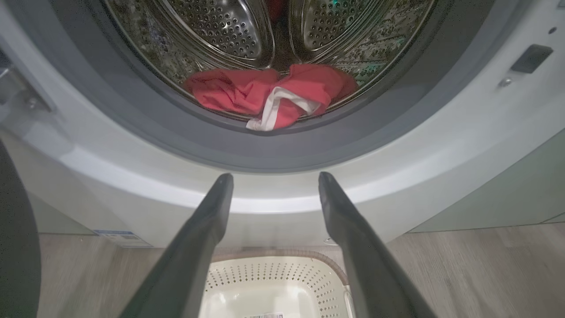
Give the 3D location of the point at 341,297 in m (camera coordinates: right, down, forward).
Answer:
(0.106, 0.234, 0.386)

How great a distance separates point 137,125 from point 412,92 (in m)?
0.281

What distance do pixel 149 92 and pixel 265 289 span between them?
45.7cm

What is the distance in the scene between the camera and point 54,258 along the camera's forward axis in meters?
0.485

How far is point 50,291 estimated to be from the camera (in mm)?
444

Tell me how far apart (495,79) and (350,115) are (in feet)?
0.457

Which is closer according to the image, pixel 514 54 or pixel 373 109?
pixel 514 54

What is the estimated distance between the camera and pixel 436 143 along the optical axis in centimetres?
25.5

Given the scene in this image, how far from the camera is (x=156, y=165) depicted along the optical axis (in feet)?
0.874

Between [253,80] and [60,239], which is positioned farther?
[60,239]

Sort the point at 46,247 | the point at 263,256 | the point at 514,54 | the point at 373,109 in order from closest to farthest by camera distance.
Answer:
the point at 514,54 → the point at 373,109 → the point at 263,256 → the point at 46,247

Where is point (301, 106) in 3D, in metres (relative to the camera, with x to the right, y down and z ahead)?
(0.025, -0.083, 0.295)

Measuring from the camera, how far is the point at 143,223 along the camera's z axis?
0.361 meters

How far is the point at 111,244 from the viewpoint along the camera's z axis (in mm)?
517

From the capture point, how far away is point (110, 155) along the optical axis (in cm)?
24.4

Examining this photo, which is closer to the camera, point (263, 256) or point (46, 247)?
point (263, 256)

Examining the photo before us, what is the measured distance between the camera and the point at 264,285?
1.613 feet

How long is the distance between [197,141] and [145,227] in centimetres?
23.4

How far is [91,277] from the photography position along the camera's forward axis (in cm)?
47.2

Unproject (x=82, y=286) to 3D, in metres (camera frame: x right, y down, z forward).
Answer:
(-0.451, 0.268, 0.459)

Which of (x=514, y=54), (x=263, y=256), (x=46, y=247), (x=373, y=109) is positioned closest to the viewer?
(x=514, y=54)

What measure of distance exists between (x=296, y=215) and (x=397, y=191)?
0.516 ft

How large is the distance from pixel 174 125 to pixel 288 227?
0.260 meters
